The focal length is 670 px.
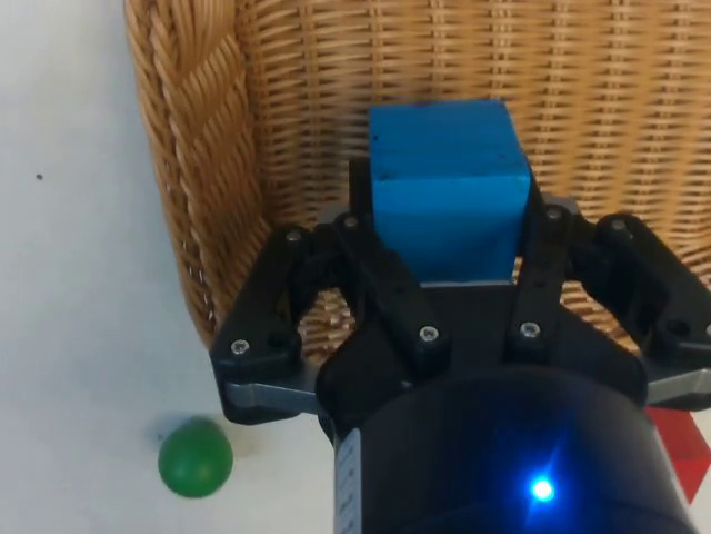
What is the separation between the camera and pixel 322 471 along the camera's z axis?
0.46 meters

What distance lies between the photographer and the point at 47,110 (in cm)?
29.4

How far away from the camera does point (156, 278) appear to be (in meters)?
0.35

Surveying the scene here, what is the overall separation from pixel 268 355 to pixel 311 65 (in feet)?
0.53

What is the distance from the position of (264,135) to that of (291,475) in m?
0.26

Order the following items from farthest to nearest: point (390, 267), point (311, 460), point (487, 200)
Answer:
point (311, 460)
point (487, 200)
point (390, 267)

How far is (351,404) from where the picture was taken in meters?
0.13

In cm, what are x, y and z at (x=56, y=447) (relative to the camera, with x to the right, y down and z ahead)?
(-18.9, 10.6, 42.7)

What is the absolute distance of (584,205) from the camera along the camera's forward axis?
32.1 cm

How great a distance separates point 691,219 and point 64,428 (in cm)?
37.2

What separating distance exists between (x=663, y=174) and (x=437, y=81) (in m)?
0.12

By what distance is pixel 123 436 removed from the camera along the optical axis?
42.4 cm

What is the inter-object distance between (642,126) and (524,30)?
7.2 cm

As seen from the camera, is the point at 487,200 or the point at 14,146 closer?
the point at 487,200

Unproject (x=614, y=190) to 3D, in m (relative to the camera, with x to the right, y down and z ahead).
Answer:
(0.120, -0.041, 0.317)

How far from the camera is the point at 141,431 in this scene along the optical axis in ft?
1.38

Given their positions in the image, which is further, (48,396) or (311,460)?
(311,460)

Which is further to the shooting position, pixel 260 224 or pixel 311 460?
pixel 311 460

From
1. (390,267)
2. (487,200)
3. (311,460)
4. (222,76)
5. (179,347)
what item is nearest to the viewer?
(390,267)

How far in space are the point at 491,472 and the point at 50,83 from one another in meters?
0.26

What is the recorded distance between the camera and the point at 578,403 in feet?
0.38

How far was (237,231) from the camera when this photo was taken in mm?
292

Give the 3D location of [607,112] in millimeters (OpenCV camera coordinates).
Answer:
(107, -72, 293)
